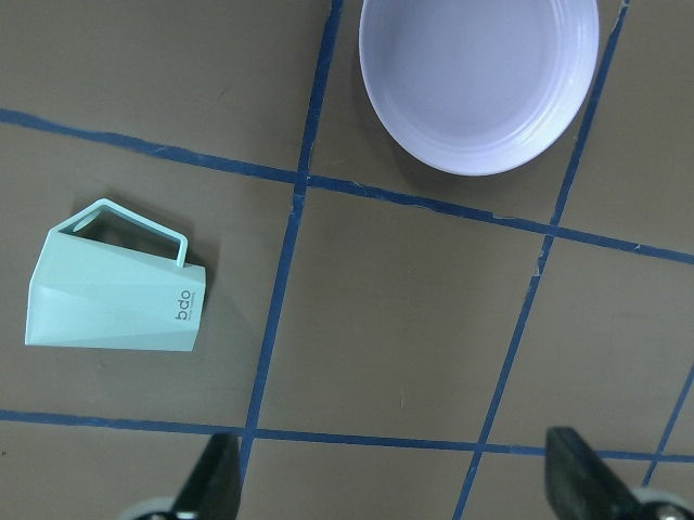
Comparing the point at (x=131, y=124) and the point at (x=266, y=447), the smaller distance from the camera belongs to the point at (x=131, y=124).
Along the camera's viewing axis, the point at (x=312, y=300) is 441 mm out.
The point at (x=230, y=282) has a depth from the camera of 420 mm.
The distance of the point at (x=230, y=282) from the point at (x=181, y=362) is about 82 mm.
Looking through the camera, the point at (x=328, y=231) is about 426 mm away.
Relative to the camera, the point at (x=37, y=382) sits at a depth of 406 mm.
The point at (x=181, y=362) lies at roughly 430 mm from the camera.
